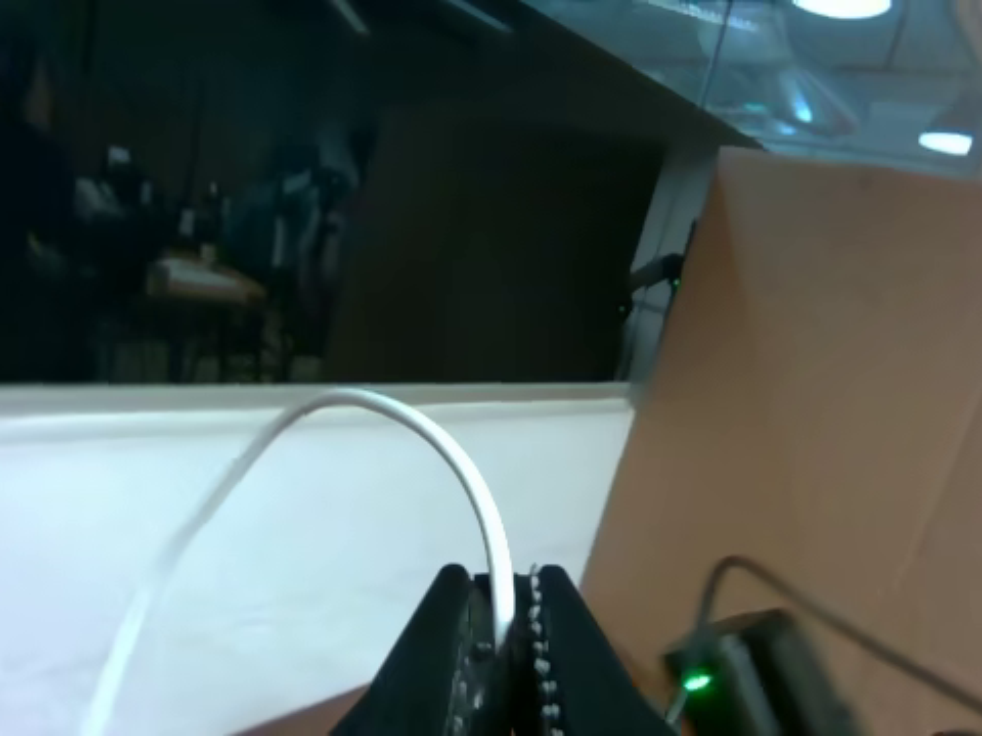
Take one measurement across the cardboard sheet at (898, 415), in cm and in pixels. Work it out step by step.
Real span ≈ 54.2 cm
Edge pixels: (870, 626), (930, 178)
Apparent span = sqrt((930 - 870)^2 + (626 - 178)^2) = 452 px
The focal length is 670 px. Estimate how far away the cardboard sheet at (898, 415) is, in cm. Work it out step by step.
Distance from the camera = focal length * real span / apparent span = 670 * 54.2 / 452 = 80.3 cm
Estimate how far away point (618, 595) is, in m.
1.053
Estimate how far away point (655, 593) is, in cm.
100.6
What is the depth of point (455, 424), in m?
0.782
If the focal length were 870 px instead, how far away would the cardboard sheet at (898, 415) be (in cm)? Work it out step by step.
Distance from the camera = focal length * real span / apparent span = 870 * 54.2 / 452 = 104.3 cm
